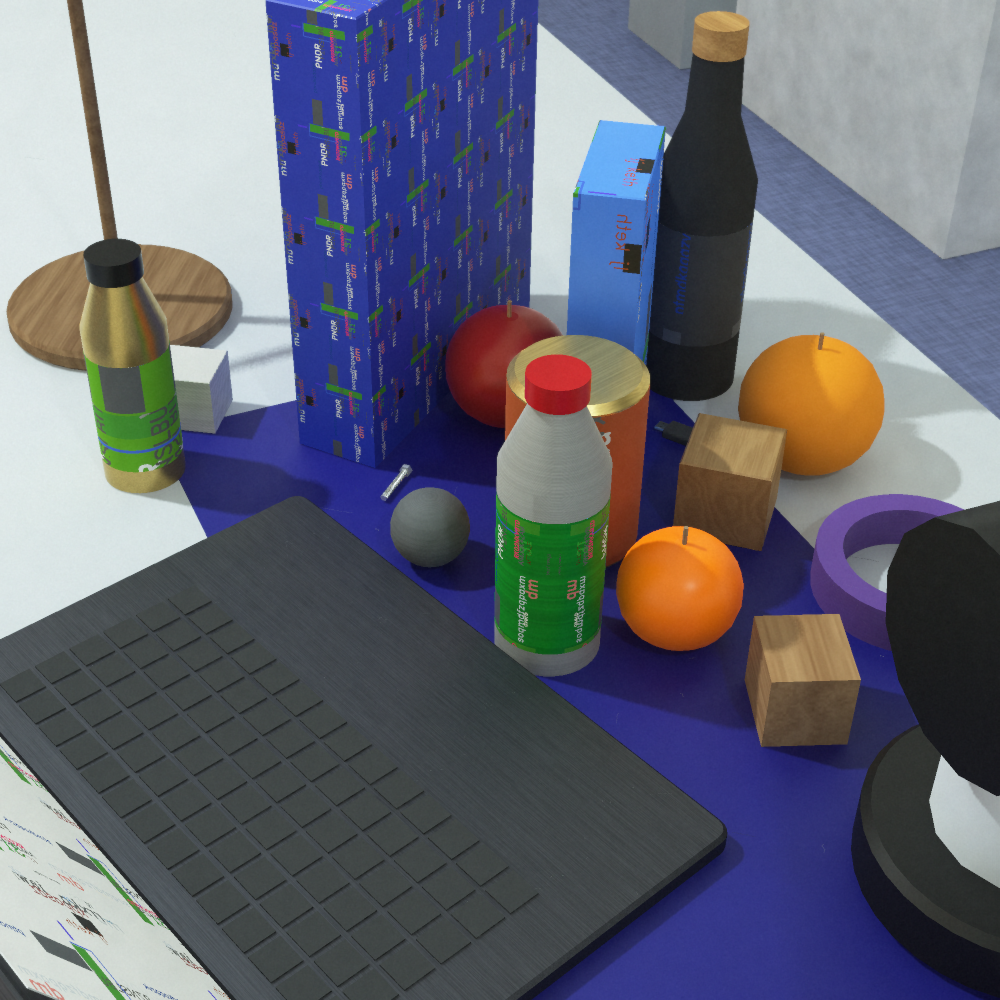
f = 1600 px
From where the picture was taken, the bolt at (396,481) is about 918 millimetres away.
From where the picture was taken, the block at (201,387) is about 941 millimetres away.
From where the picture was taken, the spot at (99,522) is about 894 millimetres away.
From where the picture was taken, the bottle at (130,371) is about 864 millimetres away.
